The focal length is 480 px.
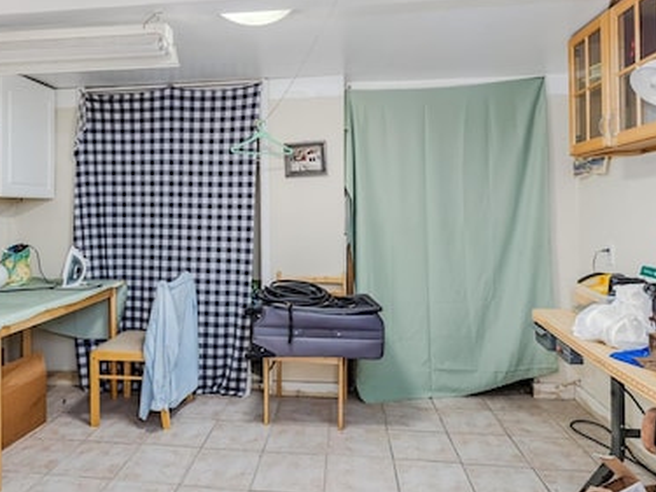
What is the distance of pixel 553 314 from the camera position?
2.24m

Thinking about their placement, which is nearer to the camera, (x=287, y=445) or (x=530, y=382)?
(x=287, y=445)

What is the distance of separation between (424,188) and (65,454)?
2529 mm

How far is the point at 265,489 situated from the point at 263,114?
7.09ft

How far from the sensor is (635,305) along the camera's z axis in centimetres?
182

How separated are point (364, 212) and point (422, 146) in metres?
0.56

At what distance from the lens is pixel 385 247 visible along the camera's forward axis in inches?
124

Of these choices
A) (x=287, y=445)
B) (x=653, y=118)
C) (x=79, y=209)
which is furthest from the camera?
(x=79, y=209)

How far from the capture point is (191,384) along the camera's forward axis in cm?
283

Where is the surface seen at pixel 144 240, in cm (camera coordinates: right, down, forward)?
(-124, -4, 309)

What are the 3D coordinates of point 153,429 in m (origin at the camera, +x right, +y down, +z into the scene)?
(-0.99, 1.02, 2.64)

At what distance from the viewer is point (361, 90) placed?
10.4 ft

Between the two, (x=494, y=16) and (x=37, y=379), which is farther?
(x=37, y=379)

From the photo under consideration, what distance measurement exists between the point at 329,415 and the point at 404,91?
2076mm

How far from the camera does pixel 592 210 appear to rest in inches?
121

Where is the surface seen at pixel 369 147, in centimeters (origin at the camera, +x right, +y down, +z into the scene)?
(26, -64, 311)

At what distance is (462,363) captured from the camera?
3.21 meters

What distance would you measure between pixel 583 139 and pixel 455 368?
1.57 meters

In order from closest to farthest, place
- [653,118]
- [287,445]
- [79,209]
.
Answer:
[653,118], [287,445], [79,209]

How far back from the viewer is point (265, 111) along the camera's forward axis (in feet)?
10.1

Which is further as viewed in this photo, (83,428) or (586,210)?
(586,210)

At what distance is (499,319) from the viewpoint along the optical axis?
3194mm

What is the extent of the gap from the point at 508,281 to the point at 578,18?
5.08ft
